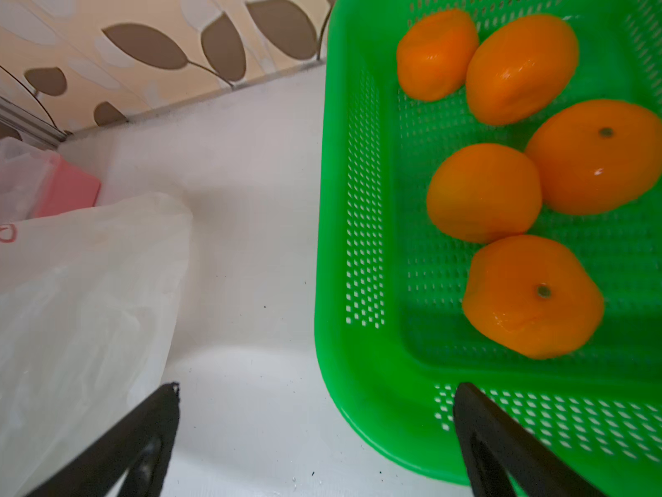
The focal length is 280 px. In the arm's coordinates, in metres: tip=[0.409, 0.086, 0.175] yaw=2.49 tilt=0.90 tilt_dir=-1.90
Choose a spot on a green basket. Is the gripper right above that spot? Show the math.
Green basket: at (333, 259)
Where the gripper would land: (365, 385)
Error right in the picture ≈ -0.017 m
Error up in the picture ≈ 0.074 m
Picture right, in the arm's axes = (cos(yaw), sin(yaw)) = (cos(2.49), sin(2.49)) = (-0.795, 0.606)
Picture up, in the arm's axes = (-sin(yaw), cos(yaw)) = (-0.606, -0.795)
Move = error right × picture right + error up × picture up = -0.017 × (-0.795, 0.606) + 0.074 × (-0.606, -0.795) = (-0.031, -0.069) m
Target = tip + move = (0.409, 0.086) + (-0.031, -0.069) = (0.378, 0.017) m
Distance to move = √((-0.031)² + (-0.069)²) = 0.076 m
Lined up (within 0.02 m)? 0.076 ≥ 0.02, so no
